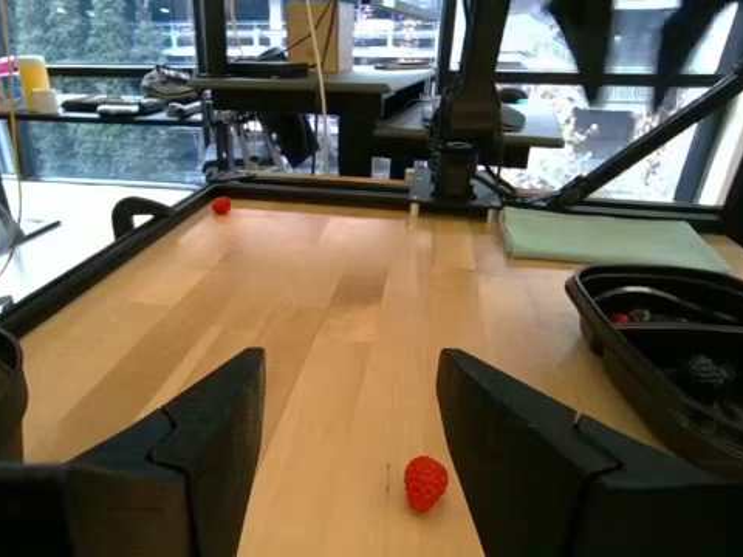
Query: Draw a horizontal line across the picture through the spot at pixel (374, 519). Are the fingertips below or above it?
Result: Above
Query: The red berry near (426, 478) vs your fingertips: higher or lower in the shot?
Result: Lower
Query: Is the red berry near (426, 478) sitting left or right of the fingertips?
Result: Right
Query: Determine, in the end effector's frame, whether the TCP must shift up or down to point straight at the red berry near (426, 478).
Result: Down
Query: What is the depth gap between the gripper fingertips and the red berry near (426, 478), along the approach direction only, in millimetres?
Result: ~131 millimetres
